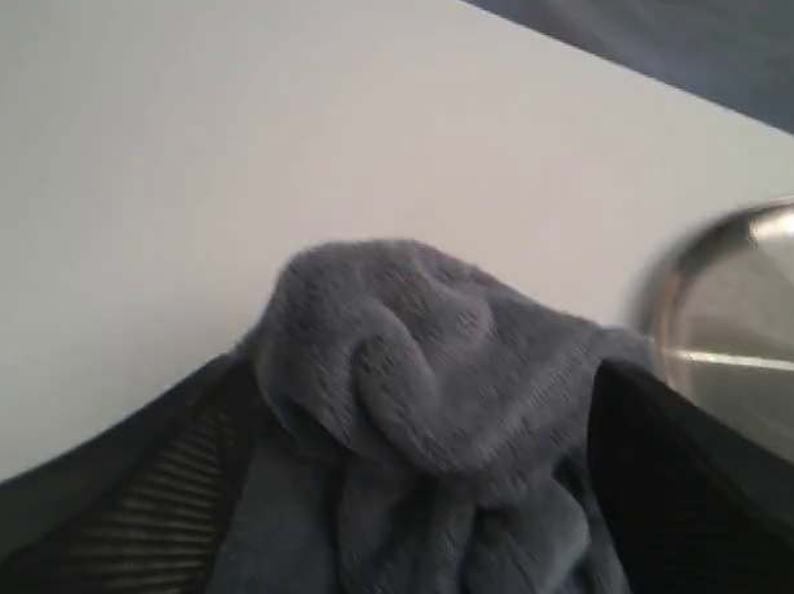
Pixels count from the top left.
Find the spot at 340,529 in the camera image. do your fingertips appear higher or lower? higher
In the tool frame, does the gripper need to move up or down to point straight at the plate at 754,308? down
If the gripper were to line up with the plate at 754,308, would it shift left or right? right
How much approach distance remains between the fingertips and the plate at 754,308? 10in
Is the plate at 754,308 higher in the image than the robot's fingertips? yes
